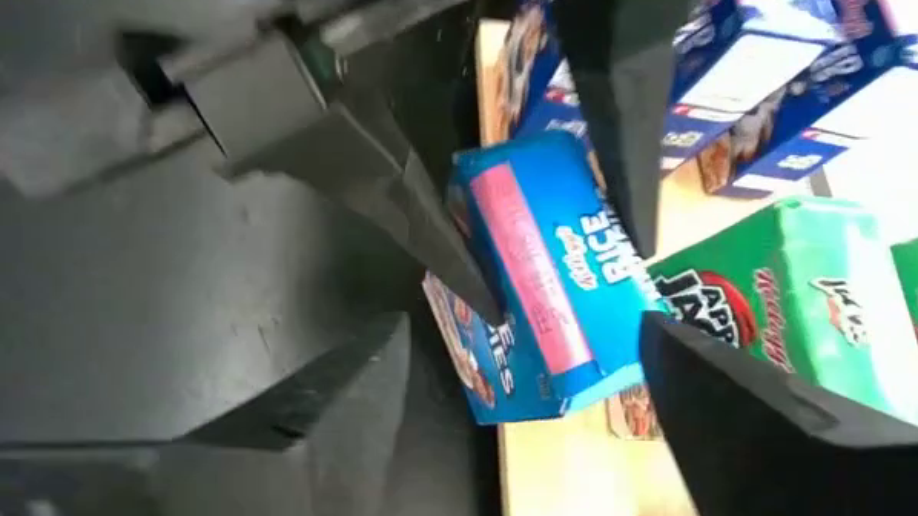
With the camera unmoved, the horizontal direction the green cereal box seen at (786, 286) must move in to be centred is left.
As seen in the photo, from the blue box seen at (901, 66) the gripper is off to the left.
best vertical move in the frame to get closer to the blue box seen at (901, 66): up
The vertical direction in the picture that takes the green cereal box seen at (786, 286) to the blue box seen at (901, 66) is up.
